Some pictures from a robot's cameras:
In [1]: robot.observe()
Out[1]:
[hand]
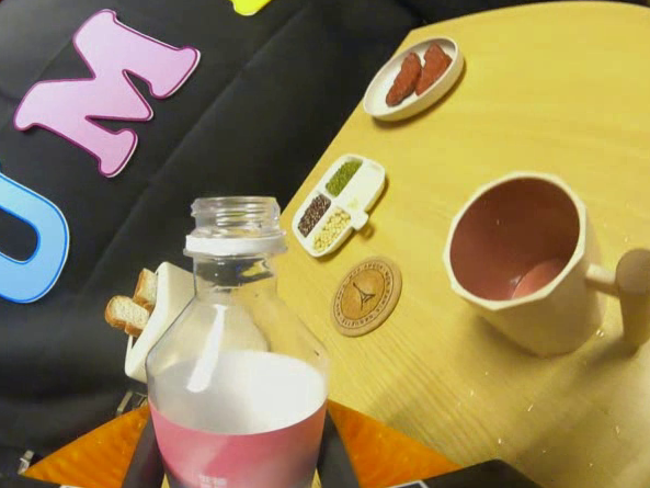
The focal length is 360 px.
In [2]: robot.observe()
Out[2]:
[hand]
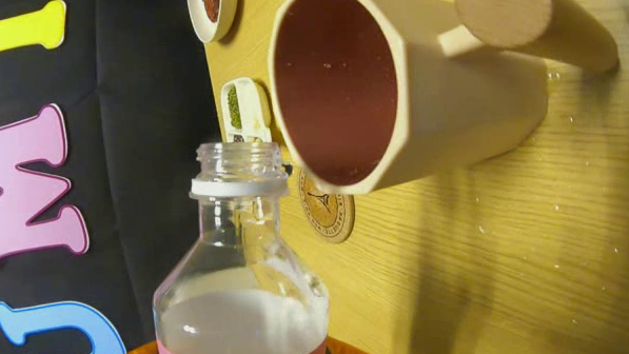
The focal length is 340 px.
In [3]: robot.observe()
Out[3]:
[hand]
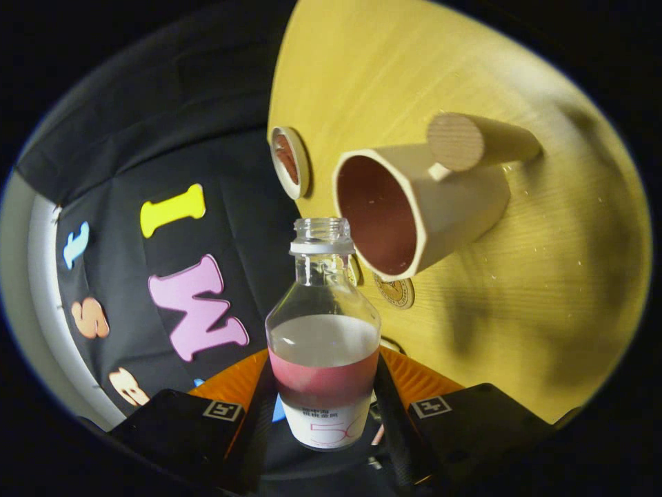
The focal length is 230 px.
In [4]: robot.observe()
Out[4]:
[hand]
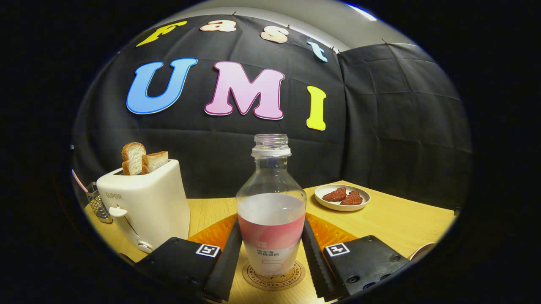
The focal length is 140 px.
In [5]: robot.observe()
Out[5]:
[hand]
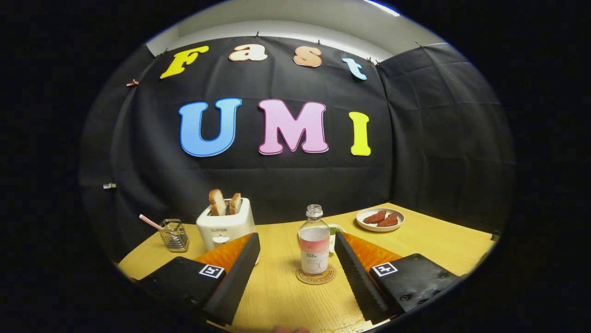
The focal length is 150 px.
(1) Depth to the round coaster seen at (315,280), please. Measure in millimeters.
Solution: 243 mm
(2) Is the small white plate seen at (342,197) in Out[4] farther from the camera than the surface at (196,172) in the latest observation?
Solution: No
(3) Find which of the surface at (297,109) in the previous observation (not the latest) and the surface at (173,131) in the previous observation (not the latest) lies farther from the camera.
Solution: The surface at (297,109) in the previous observation (not the latest)
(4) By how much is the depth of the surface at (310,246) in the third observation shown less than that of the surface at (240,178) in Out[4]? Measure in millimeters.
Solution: 415 mm
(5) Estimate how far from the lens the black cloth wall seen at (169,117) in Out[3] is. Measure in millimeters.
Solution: 575 mm
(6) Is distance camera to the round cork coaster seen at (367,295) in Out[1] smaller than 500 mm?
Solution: Yes
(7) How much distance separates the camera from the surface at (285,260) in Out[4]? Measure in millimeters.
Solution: 102 mm
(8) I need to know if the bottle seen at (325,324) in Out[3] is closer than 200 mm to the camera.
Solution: Yes
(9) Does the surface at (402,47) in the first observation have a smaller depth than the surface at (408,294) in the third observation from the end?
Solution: No
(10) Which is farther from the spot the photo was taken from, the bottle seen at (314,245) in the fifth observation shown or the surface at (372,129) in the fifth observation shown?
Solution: The surface at (372,129) in the fifth observation shown
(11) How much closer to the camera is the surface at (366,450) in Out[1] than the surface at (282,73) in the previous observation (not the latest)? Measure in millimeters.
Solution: 468 mm
